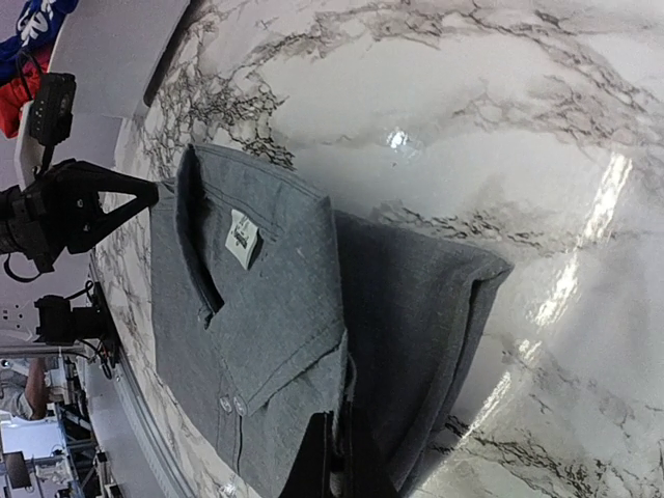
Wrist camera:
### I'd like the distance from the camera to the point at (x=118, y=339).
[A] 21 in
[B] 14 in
A

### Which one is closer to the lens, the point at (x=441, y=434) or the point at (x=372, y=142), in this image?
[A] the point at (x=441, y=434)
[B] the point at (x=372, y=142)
A

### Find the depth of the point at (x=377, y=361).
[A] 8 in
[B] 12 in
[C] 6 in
C

